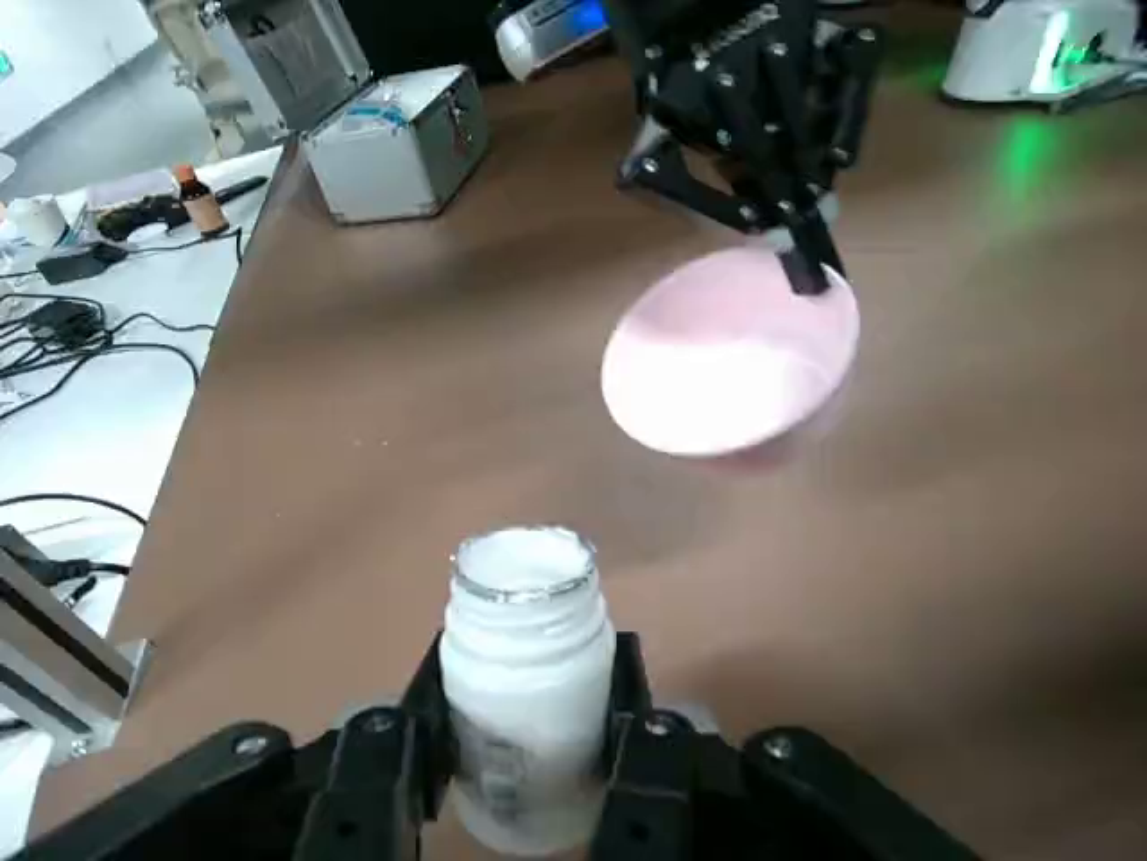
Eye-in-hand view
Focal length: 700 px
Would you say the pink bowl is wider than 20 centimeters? No.
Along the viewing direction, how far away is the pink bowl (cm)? 34.7 centimeters.
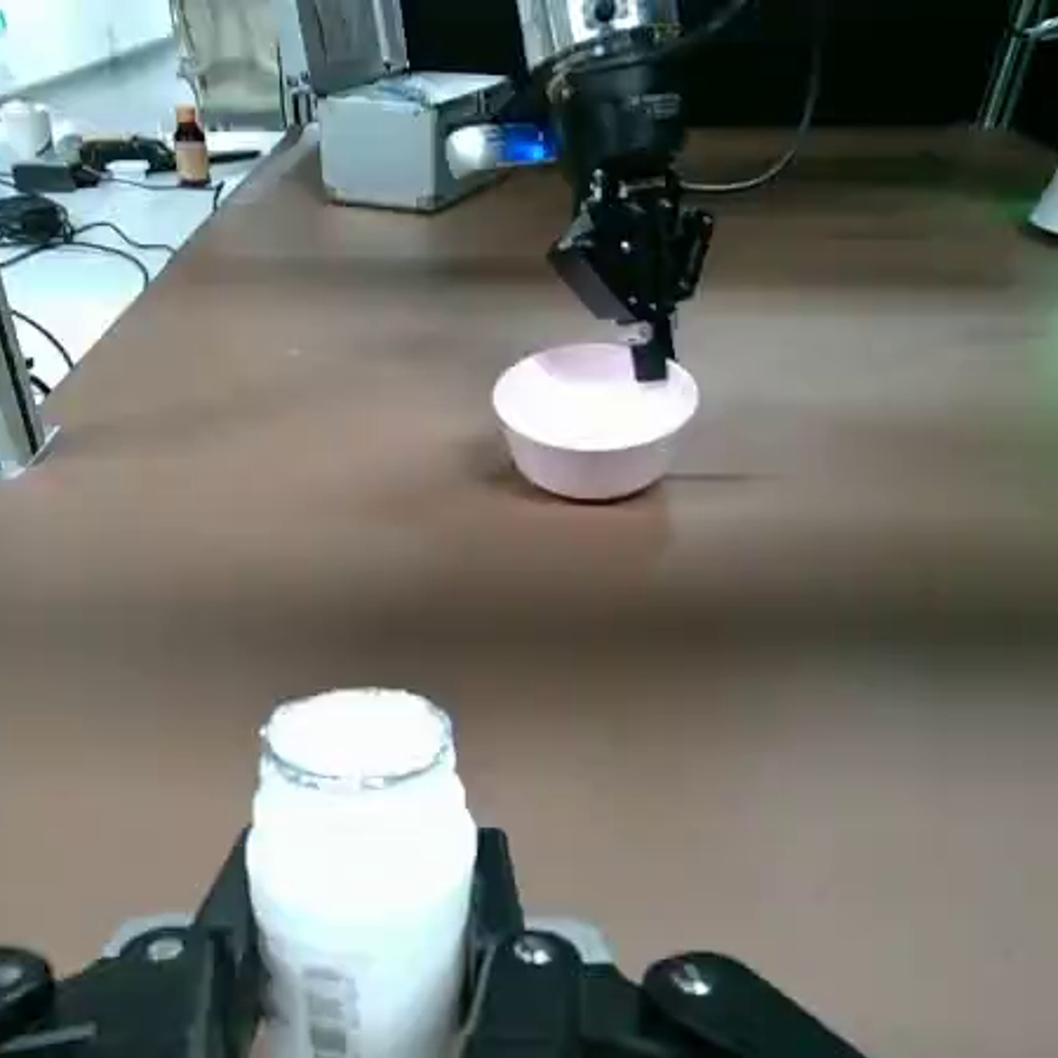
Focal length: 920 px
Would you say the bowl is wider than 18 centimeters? No.
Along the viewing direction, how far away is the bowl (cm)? 53.2 centimeters.
